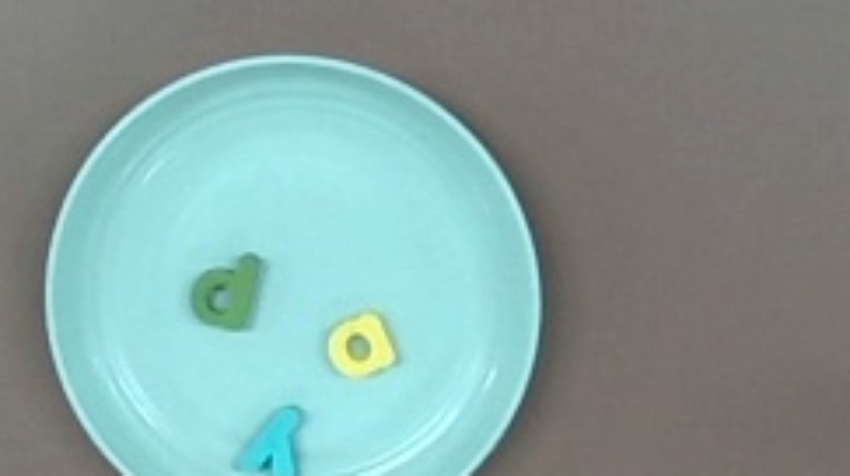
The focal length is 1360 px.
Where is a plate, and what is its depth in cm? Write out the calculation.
Position in the image: (309, 162)
Endpoints: (47, 301), (540, 301)
Size in pixels = 540 − 47 = 493 px
Physical size ≈ 19.9 cm
Depth = focal length × physical size / size in pixels = 1360 × 19.9 / 493 = 54.9 cm
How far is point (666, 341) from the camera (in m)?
0.56
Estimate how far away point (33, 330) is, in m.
0.57
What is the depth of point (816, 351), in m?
0.56
